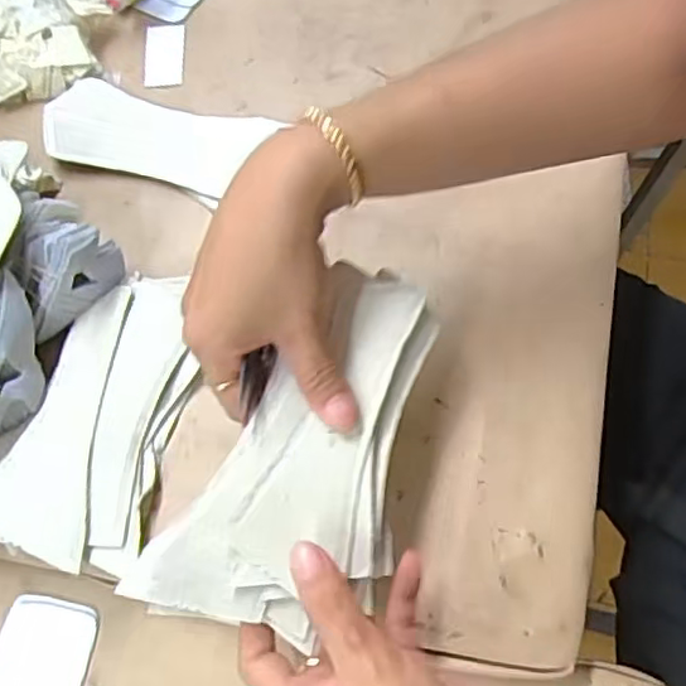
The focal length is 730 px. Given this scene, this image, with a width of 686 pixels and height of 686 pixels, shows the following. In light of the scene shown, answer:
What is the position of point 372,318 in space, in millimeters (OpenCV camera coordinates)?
(15, -12, 361)

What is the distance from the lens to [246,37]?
52.8 cm

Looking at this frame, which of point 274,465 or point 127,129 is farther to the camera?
point 127,129

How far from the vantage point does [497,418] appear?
419 millimetres

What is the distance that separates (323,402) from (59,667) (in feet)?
0.754

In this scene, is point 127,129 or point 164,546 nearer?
point 164,546

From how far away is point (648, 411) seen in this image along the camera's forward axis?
53.1 cm

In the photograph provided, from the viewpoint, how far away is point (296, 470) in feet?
1.099

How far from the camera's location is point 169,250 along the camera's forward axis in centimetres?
47.1

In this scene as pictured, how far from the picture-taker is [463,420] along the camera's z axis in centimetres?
41.9

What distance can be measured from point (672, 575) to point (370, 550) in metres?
0.177

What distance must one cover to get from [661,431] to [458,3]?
344 millimetres

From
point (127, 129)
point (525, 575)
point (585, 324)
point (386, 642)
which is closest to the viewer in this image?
point (386, 642)

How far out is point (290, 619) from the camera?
33.1 cm

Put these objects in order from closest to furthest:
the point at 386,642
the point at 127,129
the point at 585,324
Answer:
the point at 386,642
the point at 585,324
the point at 127,129

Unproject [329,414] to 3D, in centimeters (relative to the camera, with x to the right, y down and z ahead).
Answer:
(-0.6, 3.3, 33.6)

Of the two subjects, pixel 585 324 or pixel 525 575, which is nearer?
pixel 525 575

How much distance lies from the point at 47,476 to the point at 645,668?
0.347m

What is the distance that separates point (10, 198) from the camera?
0.401 m

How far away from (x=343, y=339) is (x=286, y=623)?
133mm

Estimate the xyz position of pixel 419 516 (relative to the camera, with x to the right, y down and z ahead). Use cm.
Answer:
(4.2, 9.5, 40.0)

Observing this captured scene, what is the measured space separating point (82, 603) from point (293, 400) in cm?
19.6

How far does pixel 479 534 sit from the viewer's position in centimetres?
39.5
